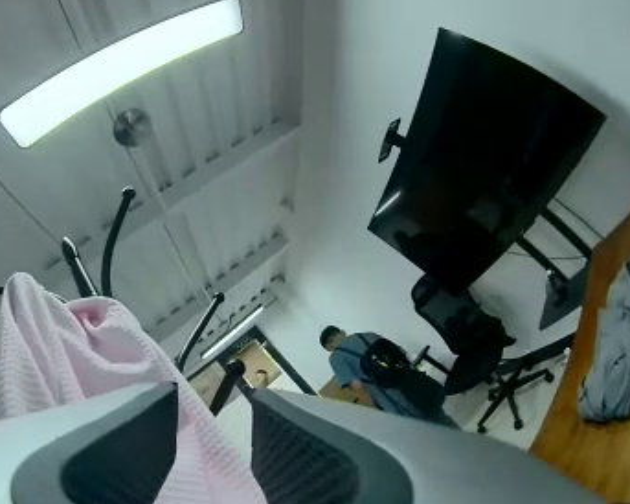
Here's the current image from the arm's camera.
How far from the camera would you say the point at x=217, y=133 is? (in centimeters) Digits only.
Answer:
190.8
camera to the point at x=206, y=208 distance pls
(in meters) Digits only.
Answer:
2.337
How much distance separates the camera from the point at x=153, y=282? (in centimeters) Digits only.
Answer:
240.1
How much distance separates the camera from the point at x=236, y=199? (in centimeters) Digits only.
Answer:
259.0
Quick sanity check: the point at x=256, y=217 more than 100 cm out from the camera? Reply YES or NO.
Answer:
YES
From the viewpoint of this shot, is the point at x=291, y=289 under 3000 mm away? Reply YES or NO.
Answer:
NO
